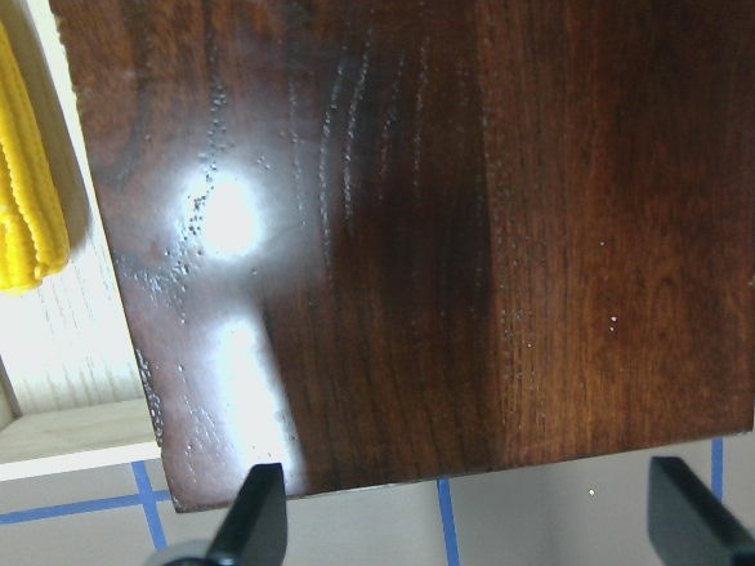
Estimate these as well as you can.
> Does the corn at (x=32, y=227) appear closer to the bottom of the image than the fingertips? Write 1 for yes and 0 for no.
0
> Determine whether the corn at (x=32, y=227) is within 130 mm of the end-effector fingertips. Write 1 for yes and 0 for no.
0
